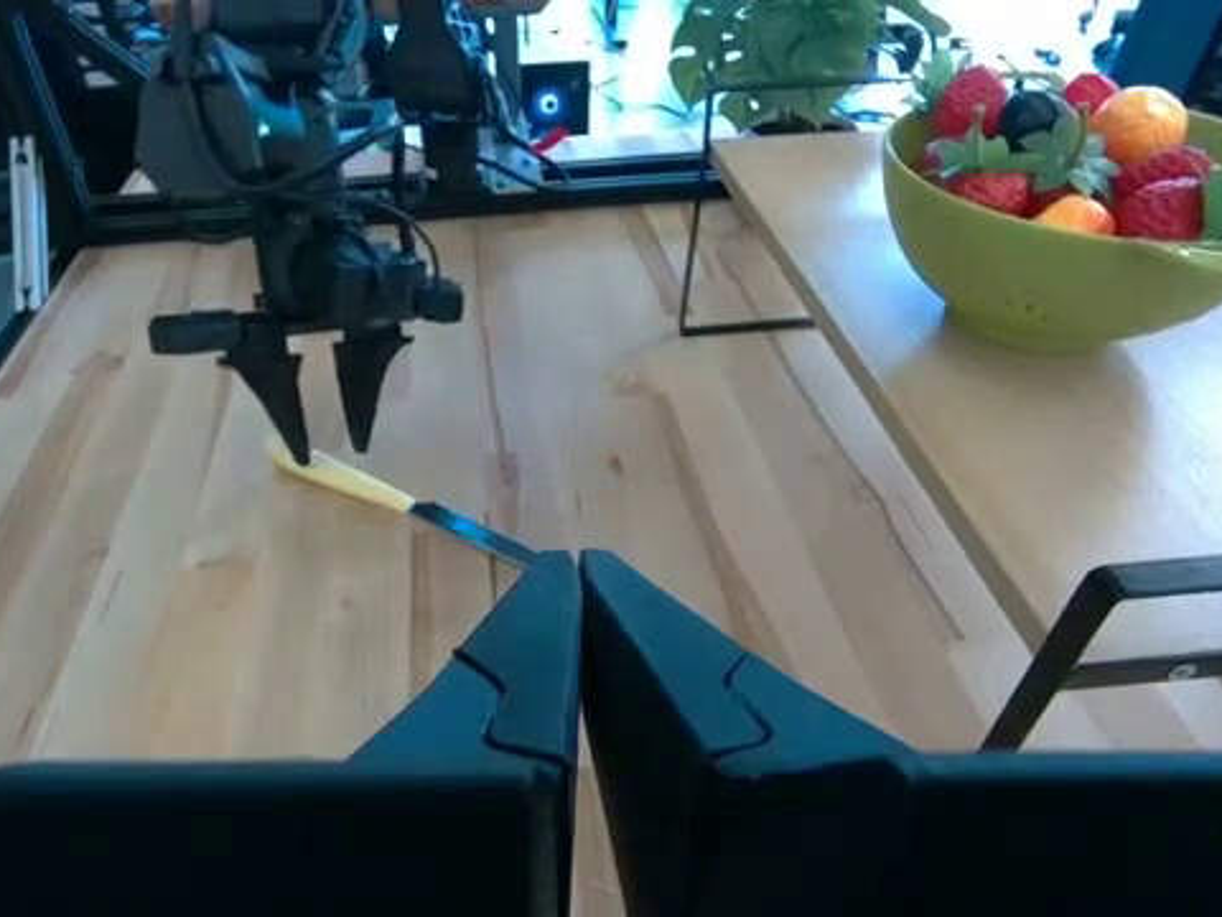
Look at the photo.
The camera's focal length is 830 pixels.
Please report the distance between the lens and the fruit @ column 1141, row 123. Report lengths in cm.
29.0
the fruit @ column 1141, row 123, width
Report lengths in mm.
30
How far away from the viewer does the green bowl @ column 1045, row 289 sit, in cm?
28.8
